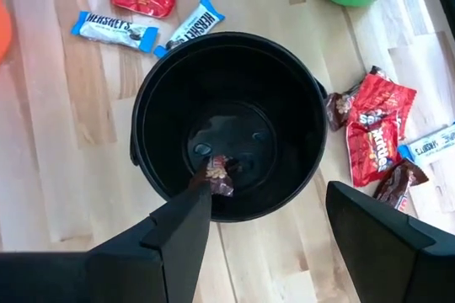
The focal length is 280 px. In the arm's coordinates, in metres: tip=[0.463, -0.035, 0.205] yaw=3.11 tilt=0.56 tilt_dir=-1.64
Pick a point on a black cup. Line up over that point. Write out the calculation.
Black cup: at (152, 93)
Going straight down, the gripper lands at: (259, 201)
Offset right in the image ≈ -0.086 m
Offset up in the image ≈ 0.082 m
Image right, in the arm's axes = (cos(yaw), sin(yaw)) = (cos(3.11), sin(3.11)) = (-1.000, 0.032)
Image up, in the arm's axes = (-sin(yaw), cos(yaw)) = (-0.032, -1.000)
Move = offset right · image right + offset up · image up = -0.086 · (-1.000, 0.032) + 0.082 · (-0.032, -1.000) = (0.083, -0.085) m
Goal = tip + move = (0.463, -0.035) + (0.083, -0.085) = (0.546, -0.120) m
Length of the move = √(0.083² + (-0.085)²) = 0.119 m
Lined up already (within 0.02 m)? 0.119 ≥ 0.02, so no
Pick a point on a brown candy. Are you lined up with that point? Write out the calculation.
Brown candy: at (219, 172)
Going straight down, the gripper lands at: (259, 201)
Offset right in the image ≈ -0.035 m
Offset up in the image ≈ 0.026 m
Image right, in the arm's axes = (cos(yaw), sin(yaw)) = (cos(3.11), sin(3.11)) = (-1.000, 0.032)
Image up, in the arm's axes = (-sin(yaw), cos(yaw)) = (-0.032, -1.000)
Move = offset right · image right + offset up · image up = -0.035 · (-1.000, 0.032) + 0.026 · (-0.032, -1.000) = (0.034, -0.027) m
Goal = tip + move = (0.463, -0.035) + (0.034, -0.027) = (0.497, -0.062) m
Length of the move = √(0.034² + (-0.027)²) = 0.043 m
Lined up (within 0.02 m)? 0.043 ≥ 0.02, so no
